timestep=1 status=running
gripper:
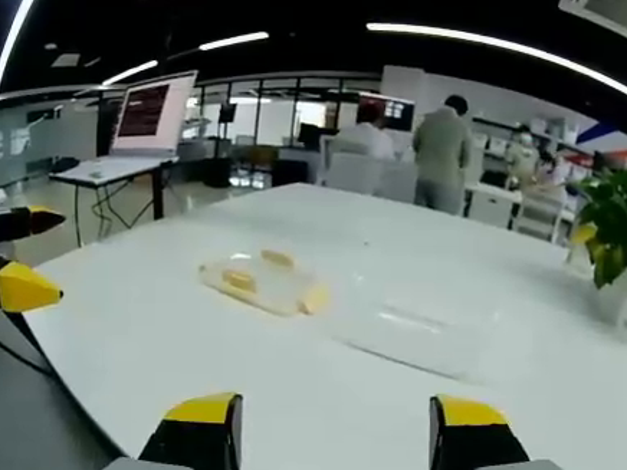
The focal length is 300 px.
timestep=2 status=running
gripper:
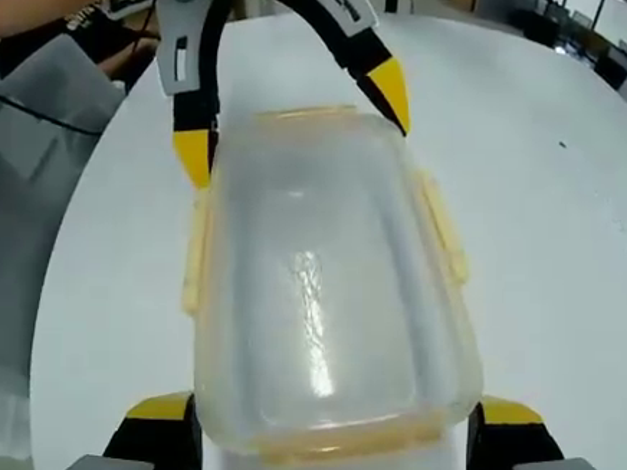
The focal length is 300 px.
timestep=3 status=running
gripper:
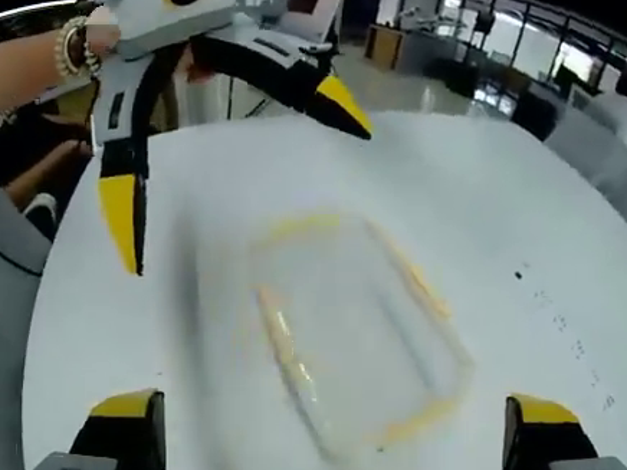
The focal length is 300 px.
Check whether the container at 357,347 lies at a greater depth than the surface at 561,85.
No

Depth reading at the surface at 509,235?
About 14.8 in

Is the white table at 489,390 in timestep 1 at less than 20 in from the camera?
Yes

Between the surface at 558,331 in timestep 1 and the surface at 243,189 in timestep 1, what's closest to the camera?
The surface at 558,331 in timestep 1

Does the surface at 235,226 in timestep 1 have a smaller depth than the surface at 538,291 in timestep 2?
No

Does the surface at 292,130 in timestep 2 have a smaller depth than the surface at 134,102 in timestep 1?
Yes

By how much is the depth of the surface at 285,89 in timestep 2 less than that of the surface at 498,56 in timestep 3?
130.2 in

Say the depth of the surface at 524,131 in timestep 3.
About 31.7 in

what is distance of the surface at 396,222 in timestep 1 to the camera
About 34.8 in

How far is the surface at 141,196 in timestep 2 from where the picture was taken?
About 9.7 in

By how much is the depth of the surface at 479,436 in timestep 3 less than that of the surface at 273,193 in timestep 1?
36.5 in

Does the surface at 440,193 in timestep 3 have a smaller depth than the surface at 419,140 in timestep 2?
No

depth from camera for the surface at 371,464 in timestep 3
About 6.8 in

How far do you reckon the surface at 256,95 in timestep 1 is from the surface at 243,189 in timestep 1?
About 77.4 in

